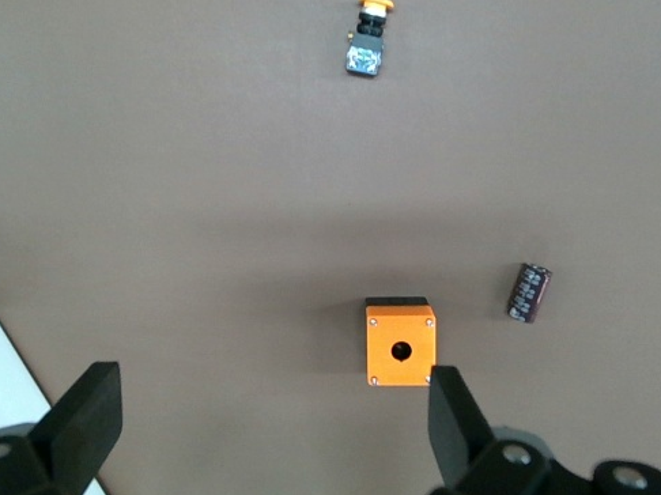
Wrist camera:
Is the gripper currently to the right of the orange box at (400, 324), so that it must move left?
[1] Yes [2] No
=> [2]
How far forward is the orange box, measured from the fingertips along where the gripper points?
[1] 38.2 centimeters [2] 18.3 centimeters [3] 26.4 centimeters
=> [1]
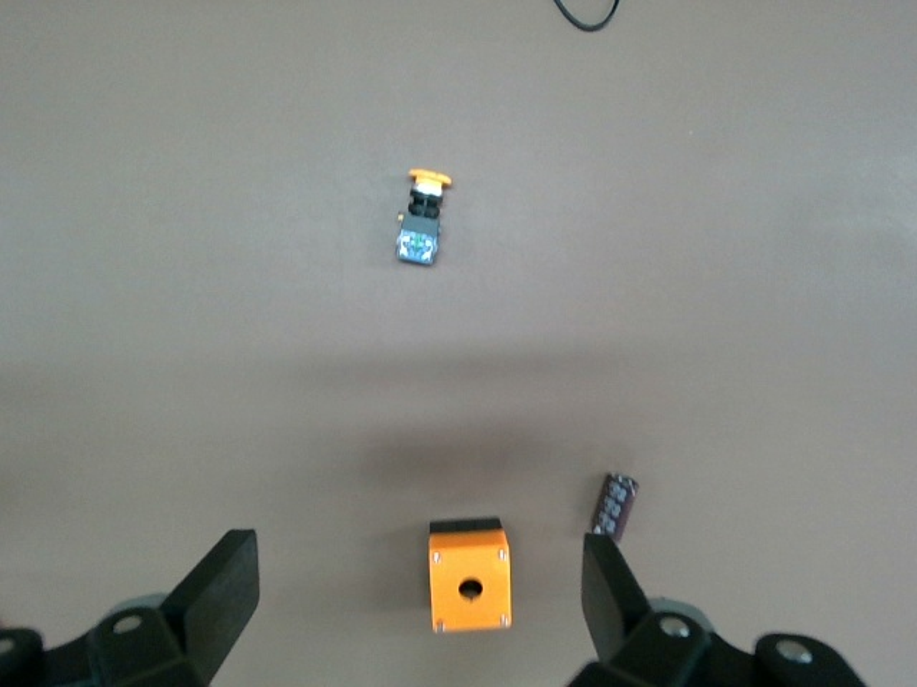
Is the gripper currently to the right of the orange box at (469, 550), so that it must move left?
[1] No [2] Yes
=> [1]
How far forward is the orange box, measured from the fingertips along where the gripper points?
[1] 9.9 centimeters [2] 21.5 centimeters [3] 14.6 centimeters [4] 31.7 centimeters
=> [4]
